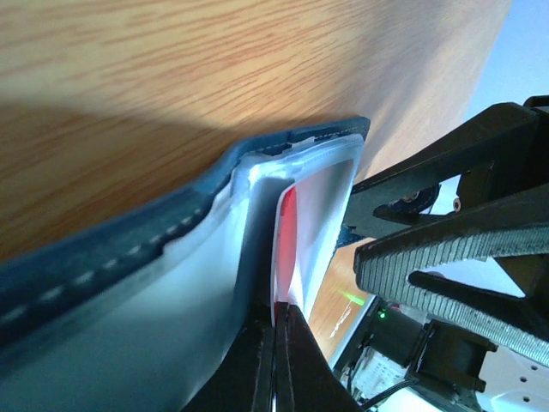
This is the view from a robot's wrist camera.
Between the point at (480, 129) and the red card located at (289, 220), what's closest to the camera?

red card located at (289, 220)

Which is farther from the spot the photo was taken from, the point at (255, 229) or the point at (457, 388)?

point at (457, 388)

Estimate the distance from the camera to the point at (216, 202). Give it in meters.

0.062

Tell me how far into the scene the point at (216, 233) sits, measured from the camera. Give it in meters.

0.061

